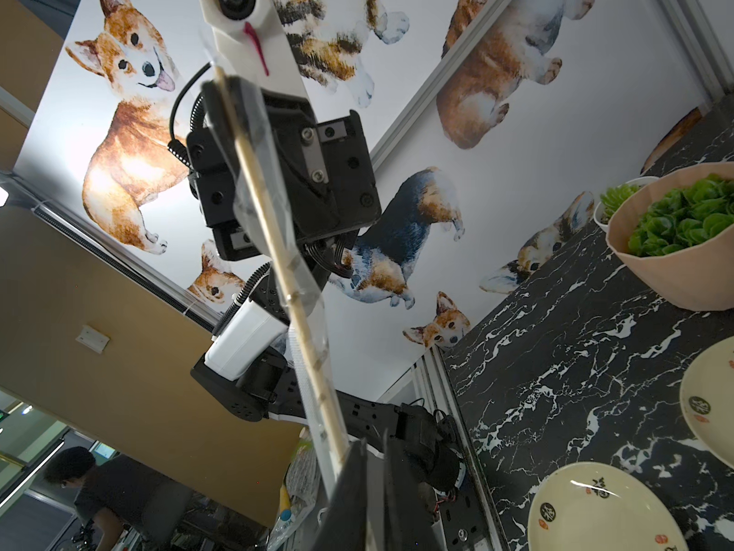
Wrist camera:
With respect to the fingers, the potted plant near [708, 262] is located on the right.
In its own frame, the gripper should go toward the round cream printed plate near [595, 508] by 246 mm to the right and 281 mm down.
The gripper's remaining advance to be level with the round cream printed plate near [595, 508] is 142 mm.
